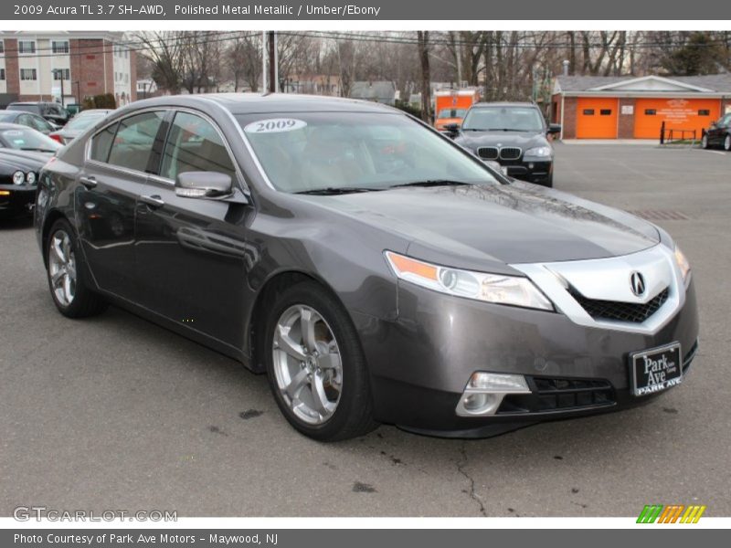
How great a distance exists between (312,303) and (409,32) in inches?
2620

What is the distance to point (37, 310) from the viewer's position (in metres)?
6.57

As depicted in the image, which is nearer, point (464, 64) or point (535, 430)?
point (535, 430)

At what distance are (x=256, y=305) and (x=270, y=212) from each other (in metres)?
0.47

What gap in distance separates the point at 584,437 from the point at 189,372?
7.71ft

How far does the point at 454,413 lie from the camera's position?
3.43 meters

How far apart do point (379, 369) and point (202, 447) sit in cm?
101

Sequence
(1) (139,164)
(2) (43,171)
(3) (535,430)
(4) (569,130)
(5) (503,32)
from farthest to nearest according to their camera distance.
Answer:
(5) (503,32)
(4) (569,130)
(2) (43,171)
(1) (139,164)
(3) (535,430)

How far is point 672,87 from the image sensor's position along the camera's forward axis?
2112 inches

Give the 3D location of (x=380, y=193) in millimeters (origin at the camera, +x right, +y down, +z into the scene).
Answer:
(79, -424, 4418)

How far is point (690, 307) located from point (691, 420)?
66 centimetres

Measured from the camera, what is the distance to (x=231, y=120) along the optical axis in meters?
4.69

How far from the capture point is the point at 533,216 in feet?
13.5

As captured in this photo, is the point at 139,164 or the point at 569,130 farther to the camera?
the point at 569,130

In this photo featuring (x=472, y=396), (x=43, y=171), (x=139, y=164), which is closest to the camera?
(x=472, y=396)

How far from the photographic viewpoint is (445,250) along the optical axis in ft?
11.5

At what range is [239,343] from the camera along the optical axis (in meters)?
4.32

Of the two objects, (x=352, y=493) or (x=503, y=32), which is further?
(x=503, y=32)

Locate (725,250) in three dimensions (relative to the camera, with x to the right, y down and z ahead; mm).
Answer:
(4022, -260, 9398)

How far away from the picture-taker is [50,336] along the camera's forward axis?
19.1ft

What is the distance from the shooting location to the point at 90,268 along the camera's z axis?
568 cm

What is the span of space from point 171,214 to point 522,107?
1293 centimetres

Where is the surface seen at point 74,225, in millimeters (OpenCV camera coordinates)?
(-2017, -339, 5840)
